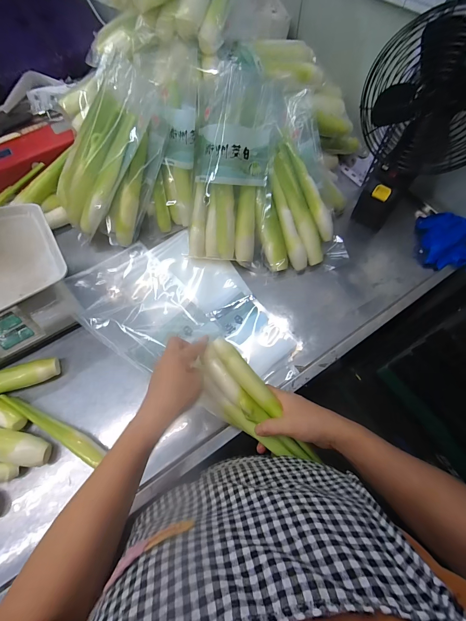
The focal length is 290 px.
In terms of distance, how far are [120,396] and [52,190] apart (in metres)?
0.510

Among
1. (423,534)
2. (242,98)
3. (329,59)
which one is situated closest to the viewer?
(423,534)

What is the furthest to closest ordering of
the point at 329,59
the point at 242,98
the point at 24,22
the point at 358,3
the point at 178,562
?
the point at 24,22, the point at 329,59, the point at 358,3, the point at 242,98, the point at 178,562

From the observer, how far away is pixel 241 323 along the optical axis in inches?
22.84

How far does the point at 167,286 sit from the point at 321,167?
0.397m

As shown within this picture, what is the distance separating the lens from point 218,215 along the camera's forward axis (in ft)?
1.918

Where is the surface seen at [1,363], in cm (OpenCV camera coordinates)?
(-43.2, 10.0, 54.8)

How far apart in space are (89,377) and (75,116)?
1.934 feet

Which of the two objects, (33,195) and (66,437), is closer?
(66,437)

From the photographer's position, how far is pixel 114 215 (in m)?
0.634

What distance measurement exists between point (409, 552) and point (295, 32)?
3.450 feet

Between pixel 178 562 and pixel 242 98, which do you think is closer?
pixel 178 562

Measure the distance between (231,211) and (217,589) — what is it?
1.798ft

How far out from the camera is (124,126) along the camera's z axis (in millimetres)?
559

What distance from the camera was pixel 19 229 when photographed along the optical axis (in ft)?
1.779

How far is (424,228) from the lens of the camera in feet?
2.128

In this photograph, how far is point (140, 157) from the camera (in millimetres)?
584

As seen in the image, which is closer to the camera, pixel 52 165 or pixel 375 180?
pixel 375 180

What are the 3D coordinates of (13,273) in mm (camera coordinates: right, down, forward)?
(-379, -64, 507)

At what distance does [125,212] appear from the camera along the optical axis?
0.634m

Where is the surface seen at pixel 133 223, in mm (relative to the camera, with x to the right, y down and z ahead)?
(-219, -192, 650)

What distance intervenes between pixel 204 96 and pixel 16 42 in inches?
38.22

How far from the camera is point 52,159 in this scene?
0.683 meters
